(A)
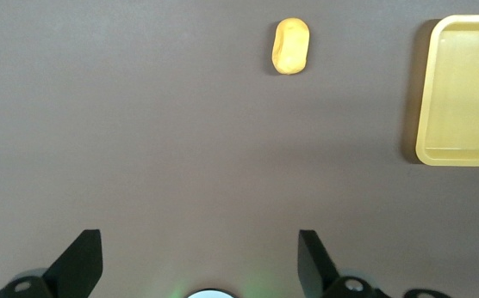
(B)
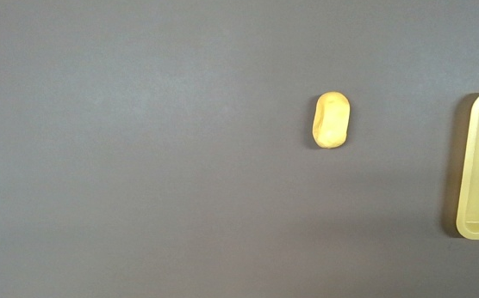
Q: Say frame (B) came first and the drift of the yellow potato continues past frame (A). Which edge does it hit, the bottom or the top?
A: The top.
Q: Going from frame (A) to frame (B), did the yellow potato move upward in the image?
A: No.
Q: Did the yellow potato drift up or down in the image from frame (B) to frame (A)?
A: Up.
